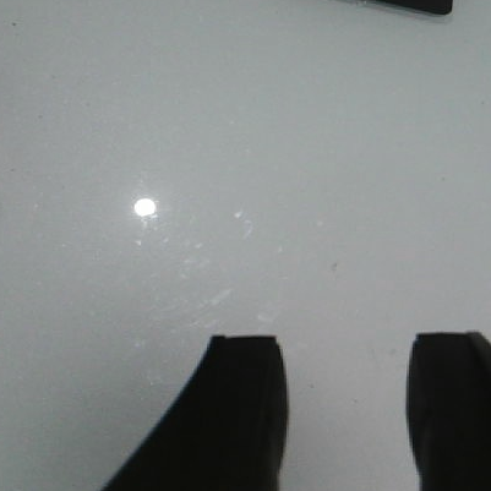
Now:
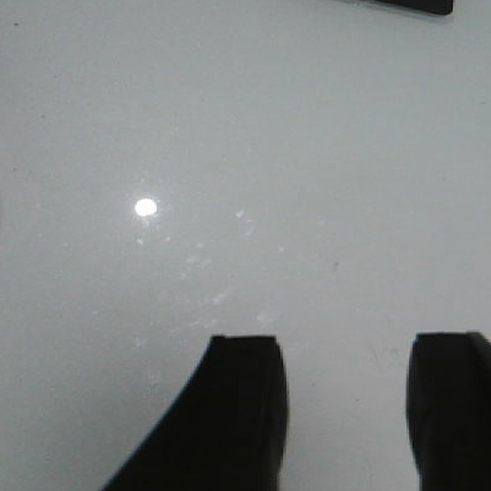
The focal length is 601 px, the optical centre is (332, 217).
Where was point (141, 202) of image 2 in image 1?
[140, 202]
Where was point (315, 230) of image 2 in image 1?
[314, 231]
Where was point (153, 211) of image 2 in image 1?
[152, 211]
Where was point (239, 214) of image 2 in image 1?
[238, 215]
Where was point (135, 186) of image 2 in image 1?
[133, 186]
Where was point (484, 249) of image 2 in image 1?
[483, 249]
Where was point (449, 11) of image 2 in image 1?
[449, 11]
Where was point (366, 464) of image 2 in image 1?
[366, 465]
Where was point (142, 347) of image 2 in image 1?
[141, 348]
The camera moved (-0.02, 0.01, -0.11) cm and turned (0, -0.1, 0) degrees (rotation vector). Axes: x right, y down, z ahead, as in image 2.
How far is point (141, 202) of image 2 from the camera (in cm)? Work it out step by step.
In image 1: (140, 202)
Lens distortion: small
Without the rotation = (140, 202) rotated by (0, 0.1, 0) degrees = (141, 202)
Parallax in x = 141 − 141 = 0 px, too small to triangulate
Depth ≈ 37.1 cm
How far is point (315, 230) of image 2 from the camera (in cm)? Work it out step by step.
In image 1: (314, 231)
Lens distortion: small
Without the rotation = (314, 231) rotated by (0, 0.1, 0) degrees = (315, 231)
Parallax in y = 231 − 230 = 1 px, too small to triangulate
Depth ≈ 37.8 cm
